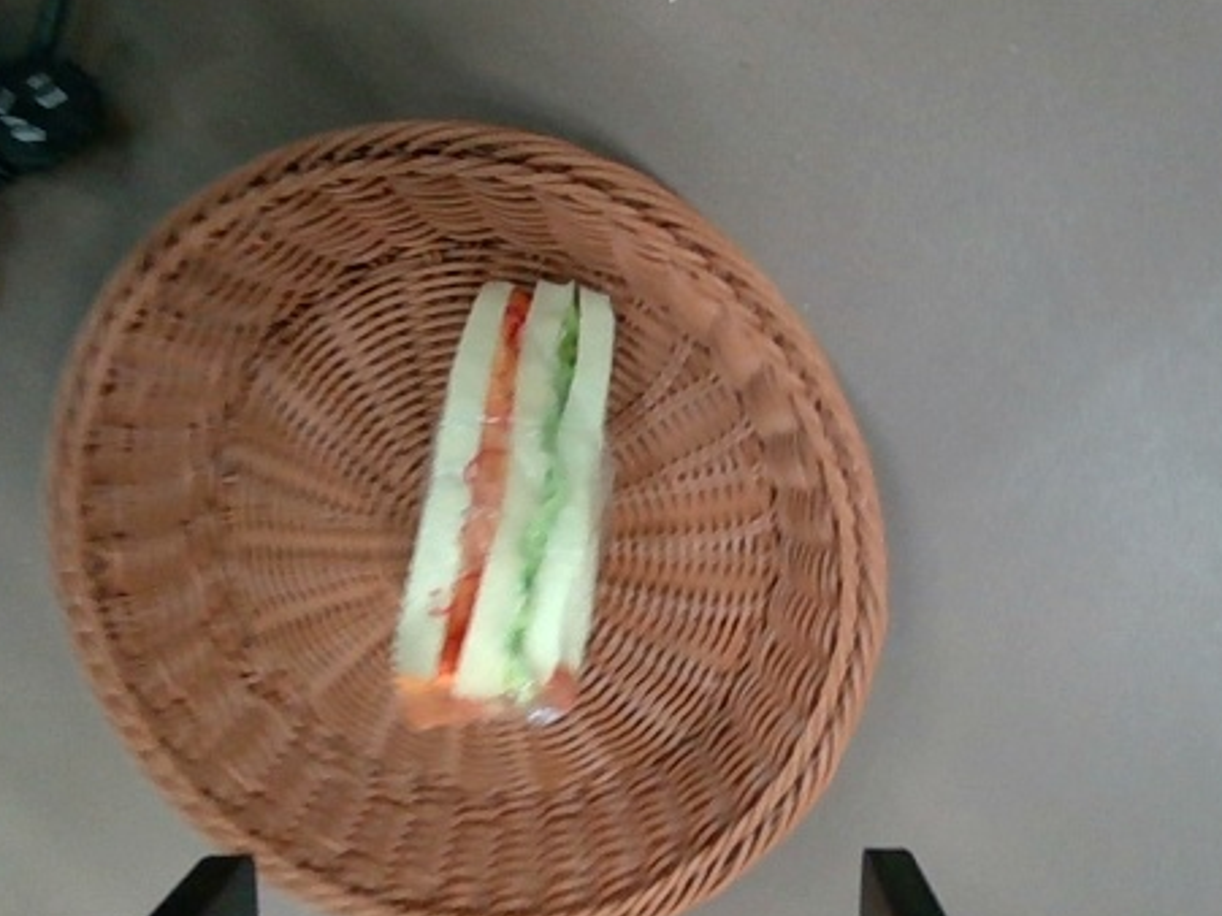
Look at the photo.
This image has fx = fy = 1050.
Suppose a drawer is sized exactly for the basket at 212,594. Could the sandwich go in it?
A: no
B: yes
B
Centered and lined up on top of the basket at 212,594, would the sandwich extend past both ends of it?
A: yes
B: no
B
